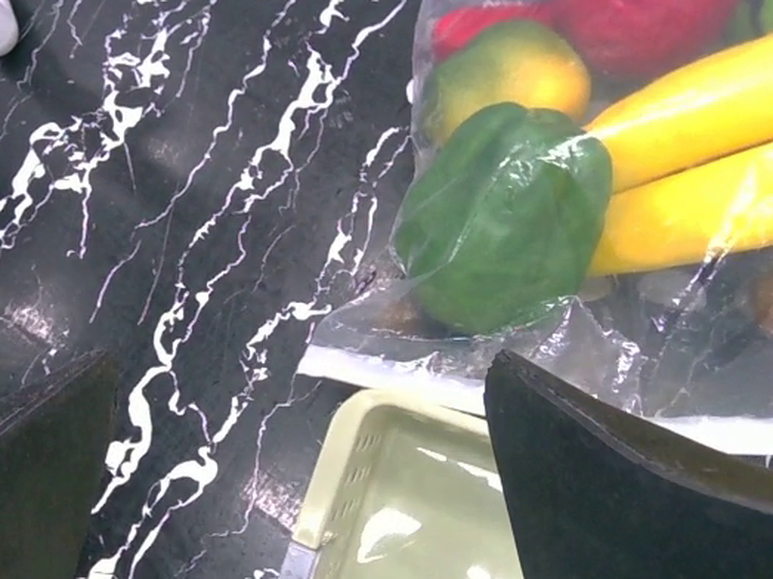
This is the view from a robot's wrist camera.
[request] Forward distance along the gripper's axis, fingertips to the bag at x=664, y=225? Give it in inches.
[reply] 3.5 in
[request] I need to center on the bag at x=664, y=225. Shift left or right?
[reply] right
